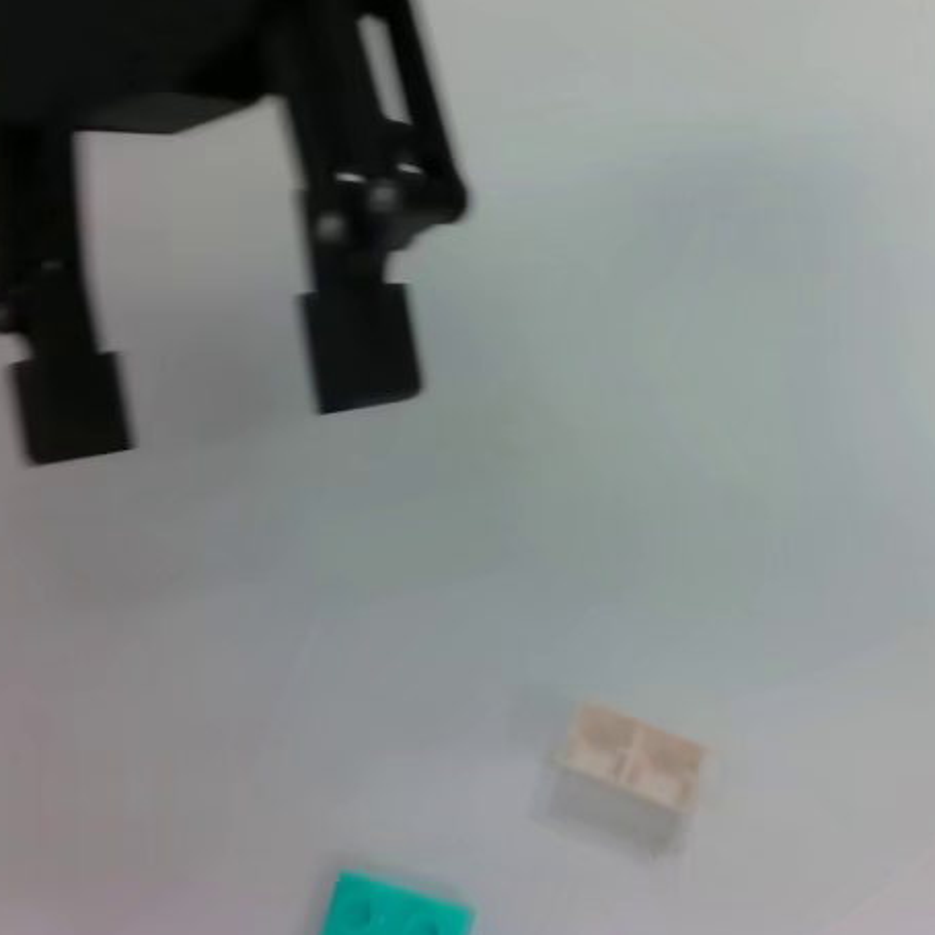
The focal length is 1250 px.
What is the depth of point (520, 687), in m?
0.298
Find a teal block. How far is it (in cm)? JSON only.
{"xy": [370, 915], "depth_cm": 27.5}
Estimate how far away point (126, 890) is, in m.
0.293
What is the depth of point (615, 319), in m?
0.331
